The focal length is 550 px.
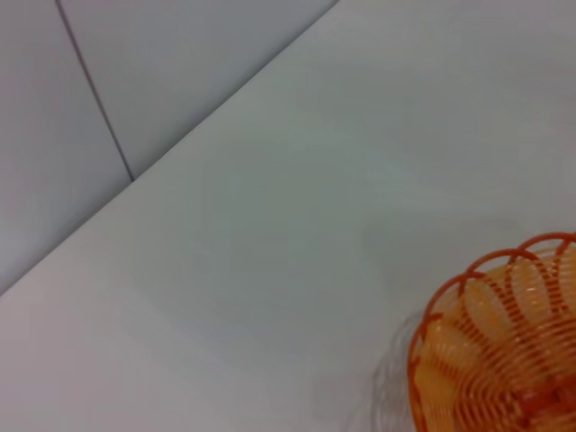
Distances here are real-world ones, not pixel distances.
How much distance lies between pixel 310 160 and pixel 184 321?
0.524 feet

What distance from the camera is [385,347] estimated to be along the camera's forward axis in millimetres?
319

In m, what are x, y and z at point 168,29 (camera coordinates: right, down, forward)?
(-0.081, -0.136, 0.396)

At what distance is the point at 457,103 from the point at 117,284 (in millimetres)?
300

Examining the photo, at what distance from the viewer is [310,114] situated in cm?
45.8

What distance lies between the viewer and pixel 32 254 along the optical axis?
1.258 feet

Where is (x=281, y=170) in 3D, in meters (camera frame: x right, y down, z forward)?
(-0.001, -0.037, 0.419)

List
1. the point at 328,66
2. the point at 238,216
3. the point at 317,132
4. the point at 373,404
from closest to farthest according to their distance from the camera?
the point at 373,404, the point at 238,216, the point at 317,132, the point at 328,66

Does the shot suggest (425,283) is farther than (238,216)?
No

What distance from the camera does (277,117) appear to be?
45.9 cm

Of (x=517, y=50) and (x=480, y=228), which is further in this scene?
(x=517, y=50)

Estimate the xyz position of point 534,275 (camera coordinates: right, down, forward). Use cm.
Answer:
(13.8, 3.1, 30.2)

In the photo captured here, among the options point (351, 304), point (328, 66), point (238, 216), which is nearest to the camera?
point (351, 304)

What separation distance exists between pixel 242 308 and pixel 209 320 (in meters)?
0.022

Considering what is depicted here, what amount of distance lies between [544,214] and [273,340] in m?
0.201

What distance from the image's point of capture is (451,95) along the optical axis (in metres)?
0.457

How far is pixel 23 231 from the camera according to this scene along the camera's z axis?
0.369m

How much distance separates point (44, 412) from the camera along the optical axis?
1.022 feet

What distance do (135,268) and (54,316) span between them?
0.188 feet

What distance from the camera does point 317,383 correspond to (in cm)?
30.8

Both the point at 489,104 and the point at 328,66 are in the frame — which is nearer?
the point at 489,104

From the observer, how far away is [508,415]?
0.278 meters

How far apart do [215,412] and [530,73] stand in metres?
0.374
